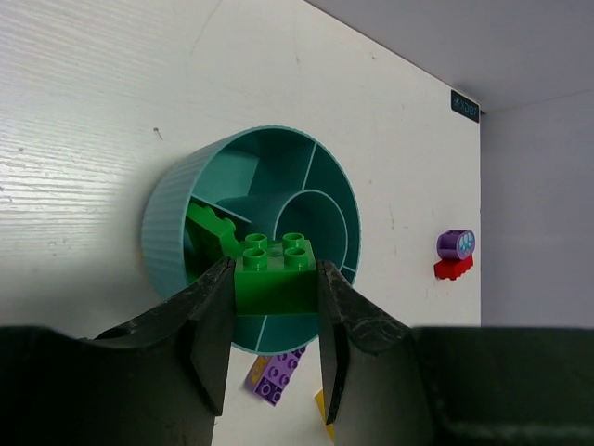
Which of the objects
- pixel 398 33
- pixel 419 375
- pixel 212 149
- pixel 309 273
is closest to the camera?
pixel 419 375

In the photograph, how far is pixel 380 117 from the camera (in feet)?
1.524

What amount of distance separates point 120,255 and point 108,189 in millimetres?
48

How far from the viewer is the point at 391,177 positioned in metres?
0.478

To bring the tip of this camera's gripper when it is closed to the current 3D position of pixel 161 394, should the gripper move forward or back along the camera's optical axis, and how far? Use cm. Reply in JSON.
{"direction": "back", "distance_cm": 8.7}

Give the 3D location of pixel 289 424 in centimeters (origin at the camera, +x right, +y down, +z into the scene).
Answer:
(-0.1, 19.8, 36.3)

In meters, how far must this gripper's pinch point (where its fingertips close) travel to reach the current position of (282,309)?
0.017

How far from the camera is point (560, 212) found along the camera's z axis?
615 mm

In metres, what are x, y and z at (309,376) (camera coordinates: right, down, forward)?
(0.020, 0.157, 0.380)

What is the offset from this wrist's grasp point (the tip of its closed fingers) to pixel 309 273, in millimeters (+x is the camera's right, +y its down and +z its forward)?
(13, 2, -8)

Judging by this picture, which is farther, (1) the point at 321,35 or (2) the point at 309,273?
(1) the point at 321,35

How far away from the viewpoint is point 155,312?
8.9cm

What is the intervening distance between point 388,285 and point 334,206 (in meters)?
0.269

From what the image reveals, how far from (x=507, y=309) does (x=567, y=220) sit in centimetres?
18.8

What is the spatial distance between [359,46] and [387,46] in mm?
59

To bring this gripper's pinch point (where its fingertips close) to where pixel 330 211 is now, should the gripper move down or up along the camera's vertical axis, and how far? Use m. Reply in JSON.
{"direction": "up", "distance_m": 0.027}

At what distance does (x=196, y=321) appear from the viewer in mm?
83

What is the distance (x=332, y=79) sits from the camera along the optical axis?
1.335ft

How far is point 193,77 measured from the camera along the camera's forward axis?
0.299 meters

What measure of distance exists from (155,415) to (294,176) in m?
0.211

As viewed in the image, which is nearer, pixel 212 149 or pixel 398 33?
pixel 212 149

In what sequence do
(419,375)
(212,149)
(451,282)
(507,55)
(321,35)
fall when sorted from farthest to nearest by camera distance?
1. (451,282)
2. (507,55)
3. (321,35)
4. (212,149)
5. (419,375)

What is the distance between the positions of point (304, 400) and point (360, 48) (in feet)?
1.331

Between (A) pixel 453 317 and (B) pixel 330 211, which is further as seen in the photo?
(A) pixel 453 317

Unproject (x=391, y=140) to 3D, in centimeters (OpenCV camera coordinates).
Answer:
(13.3, -11.3, 47.8)

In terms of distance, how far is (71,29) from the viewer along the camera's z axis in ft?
0.794

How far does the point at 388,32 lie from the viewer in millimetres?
442
